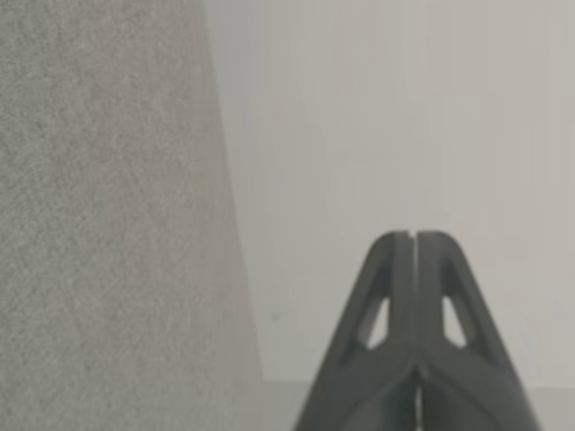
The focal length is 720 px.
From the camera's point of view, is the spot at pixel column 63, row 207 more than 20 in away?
Nope.
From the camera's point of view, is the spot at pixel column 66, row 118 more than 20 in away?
Nope.
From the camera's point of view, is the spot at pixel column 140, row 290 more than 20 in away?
Nope.
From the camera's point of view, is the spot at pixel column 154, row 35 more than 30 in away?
Nope.
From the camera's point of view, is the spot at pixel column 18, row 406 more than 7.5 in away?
Yep.
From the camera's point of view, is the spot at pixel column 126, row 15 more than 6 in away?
Yep.
